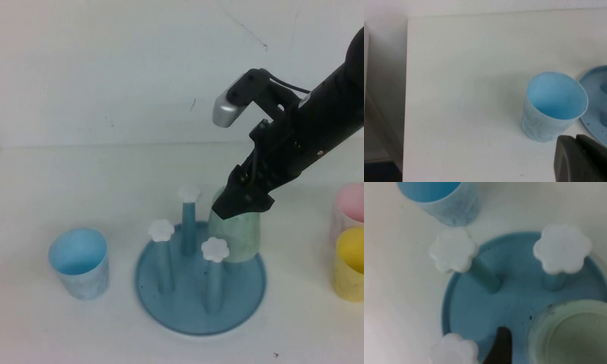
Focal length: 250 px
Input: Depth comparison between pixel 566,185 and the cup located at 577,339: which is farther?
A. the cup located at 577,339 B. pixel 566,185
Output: B. pixel 566,185
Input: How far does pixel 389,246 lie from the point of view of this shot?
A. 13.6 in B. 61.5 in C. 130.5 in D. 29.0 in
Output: A. 13.6 in
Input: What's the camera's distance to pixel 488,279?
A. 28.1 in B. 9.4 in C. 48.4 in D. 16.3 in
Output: B. 9.4 in
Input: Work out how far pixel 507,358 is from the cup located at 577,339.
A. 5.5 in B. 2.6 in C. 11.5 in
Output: B. 2.6 in
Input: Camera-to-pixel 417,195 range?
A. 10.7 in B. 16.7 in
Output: A. 10.7 in
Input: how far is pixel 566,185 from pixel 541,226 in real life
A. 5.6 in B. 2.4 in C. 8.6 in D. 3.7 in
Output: B. 2.4 in
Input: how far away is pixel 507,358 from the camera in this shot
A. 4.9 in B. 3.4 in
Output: B. 3.4 in
